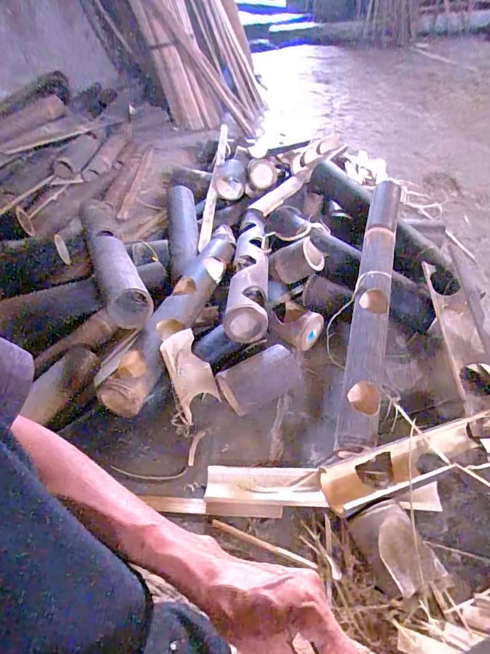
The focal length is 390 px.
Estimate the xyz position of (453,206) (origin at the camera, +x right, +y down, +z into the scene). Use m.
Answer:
(0.696, -0.402, 1.316)

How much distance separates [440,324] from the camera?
2.557 ft

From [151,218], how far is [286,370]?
2.300 ft

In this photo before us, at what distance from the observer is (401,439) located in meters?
0.578

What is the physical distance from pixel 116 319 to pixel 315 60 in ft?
7.618

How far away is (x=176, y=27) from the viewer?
164.5cm

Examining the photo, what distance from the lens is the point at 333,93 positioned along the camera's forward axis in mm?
2262

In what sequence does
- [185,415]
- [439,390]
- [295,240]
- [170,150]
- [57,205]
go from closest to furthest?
[185,415], [439,390], [295,240], [57,205], [170,150]

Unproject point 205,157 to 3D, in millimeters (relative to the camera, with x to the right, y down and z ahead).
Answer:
(-148, -638, 1489)

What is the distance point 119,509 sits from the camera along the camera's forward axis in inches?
13.44

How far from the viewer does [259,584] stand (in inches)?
11.75

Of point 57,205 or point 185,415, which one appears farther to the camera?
point 57,205

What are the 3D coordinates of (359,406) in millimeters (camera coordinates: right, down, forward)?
(196, 137, 677)

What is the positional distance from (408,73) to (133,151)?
6.040 feet

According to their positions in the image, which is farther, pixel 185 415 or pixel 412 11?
pixel 412 11

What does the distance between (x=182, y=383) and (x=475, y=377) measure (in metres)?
0.522

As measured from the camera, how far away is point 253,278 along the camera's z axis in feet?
2.560

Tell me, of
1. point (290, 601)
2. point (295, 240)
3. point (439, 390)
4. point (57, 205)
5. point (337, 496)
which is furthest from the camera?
point (57, 205)

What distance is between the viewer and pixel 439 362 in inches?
29.86

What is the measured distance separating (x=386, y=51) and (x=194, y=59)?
104.8cm

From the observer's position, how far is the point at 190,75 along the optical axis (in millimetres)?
1842

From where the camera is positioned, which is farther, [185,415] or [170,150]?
[170,150]

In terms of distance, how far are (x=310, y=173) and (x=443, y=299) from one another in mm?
495
